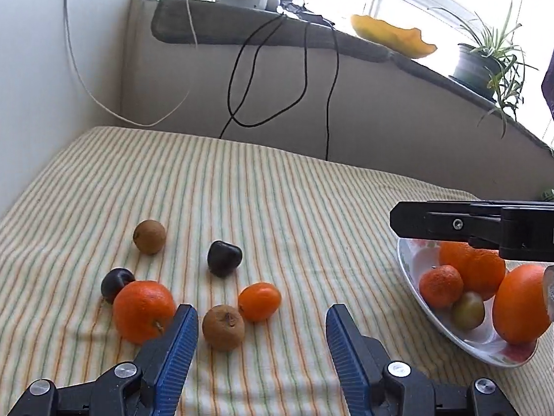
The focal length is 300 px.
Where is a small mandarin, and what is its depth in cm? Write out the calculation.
Position in the image: (260, 301)
Opposite edges: (253, 283), (266, 320)
Span in pixels = sqrt((266 - 253)^2 + (320 - 283)^2) = 39 px
True span ≈ 2.5 cm
Distance from the camera = focal length * true span / span in pixels = 300 * 2.5 / 39 = 19.2 cm
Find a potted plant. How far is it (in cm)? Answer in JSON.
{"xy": [484, 57], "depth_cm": 43.8}
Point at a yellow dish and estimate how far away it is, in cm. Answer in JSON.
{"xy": [392, 35], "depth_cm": 43.5}
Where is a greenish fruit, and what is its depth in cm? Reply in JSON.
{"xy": [468, 310], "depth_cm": 20.0}
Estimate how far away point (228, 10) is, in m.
0.40
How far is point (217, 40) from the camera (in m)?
0.42
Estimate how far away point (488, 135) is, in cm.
54.1
